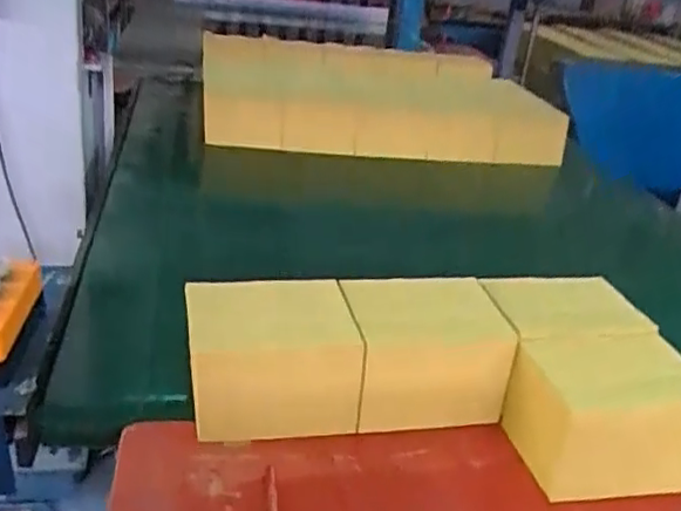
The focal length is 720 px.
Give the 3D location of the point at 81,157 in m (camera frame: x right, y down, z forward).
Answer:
(-0.434, -0.164, 1.207)

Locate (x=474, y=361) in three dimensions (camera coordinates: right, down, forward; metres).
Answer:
(0.134, 0.106, 0.729)

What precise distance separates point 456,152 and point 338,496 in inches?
51.79

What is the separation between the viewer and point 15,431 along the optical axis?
0.68 meters

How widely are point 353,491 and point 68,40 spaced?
78.9 cm

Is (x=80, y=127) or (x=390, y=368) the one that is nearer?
(x=390, y=368)

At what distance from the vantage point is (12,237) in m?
1.25

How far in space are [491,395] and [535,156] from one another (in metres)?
1.31

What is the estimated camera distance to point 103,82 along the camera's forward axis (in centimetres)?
117.8

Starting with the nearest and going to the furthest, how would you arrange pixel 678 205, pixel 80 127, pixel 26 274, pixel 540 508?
pixel 540 508 < pixel 26 274 < pixel 80 127 < pixel 678 205

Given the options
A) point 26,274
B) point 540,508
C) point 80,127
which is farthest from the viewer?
point 80,127

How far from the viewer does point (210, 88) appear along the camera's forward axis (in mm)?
2099

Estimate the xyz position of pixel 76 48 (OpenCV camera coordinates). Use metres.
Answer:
(-0.394, -0.309, 1.077)

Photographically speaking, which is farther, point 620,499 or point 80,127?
point 80,127

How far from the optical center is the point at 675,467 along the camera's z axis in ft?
2.28

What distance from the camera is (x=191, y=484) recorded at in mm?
645

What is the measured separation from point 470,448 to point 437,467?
1.74 inches

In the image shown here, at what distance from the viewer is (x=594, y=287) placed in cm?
83.5

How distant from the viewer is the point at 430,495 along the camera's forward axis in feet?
2.23

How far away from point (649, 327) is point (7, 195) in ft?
3.31

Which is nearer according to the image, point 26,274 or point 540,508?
point 540,508

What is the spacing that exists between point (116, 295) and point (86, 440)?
0.19 m

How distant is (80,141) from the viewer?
1198 mm
